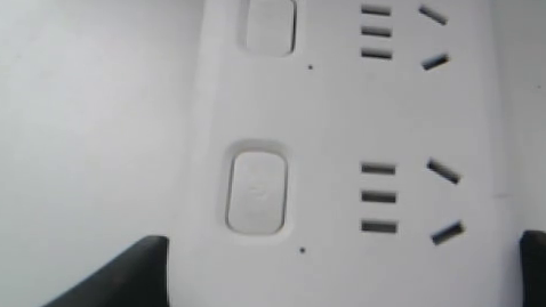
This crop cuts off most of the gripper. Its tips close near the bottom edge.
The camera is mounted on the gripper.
jaw alignment to the strip at x=340, y=289:
left 0.1 centimetres, up 1.4 centimetres
